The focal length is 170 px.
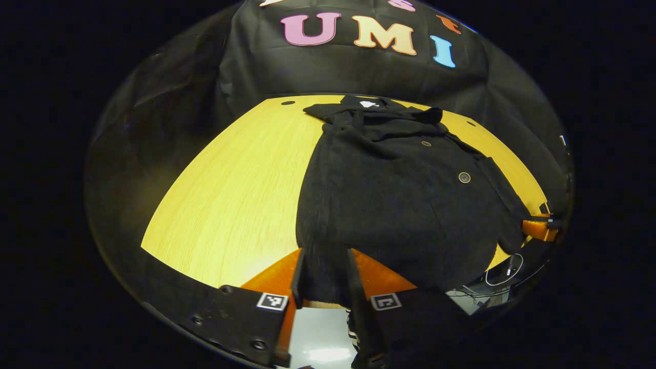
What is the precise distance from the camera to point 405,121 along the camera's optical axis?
0.296 metres

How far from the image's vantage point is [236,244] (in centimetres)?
14.1

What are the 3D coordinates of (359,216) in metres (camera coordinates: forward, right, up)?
(0.164, 0.033, -0.035)

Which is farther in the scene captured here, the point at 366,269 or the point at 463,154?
the point at 463,154

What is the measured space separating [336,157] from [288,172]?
0.072 m

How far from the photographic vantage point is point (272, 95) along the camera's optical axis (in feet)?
2.351

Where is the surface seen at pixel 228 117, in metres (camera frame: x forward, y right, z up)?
(0.719, -0.566, 0.443)

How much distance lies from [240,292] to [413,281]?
0.138 m

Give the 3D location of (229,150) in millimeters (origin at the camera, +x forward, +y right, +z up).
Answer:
(271, -194, 79)

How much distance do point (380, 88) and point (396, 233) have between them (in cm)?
86.5

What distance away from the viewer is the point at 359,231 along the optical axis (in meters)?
0.151

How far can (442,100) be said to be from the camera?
0.638 m

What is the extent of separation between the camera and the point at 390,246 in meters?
0.138

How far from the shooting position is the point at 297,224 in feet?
0.527

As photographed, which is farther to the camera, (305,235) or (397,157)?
(397,157)

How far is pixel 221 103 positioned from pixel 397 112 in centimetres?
86.0

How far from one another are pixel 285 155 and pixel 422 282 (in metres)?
0.265

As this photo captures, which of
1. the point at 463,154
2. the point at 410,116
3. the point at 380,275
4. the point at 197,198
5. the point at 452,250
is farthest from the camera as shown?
the point at 410,116

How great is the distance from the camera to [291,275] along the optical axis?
92mm

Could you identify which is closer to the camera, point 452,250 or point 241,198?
point 452,250

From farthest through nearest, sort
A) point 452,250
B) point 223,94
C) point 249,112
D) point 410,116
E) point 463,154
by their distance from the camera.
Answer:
point 223,94, point 249,112, point 410,116, point 463,154, point 452,250

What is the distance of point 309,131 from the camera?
31.4 cm

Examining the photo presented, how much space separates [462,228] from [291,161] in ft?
0.856
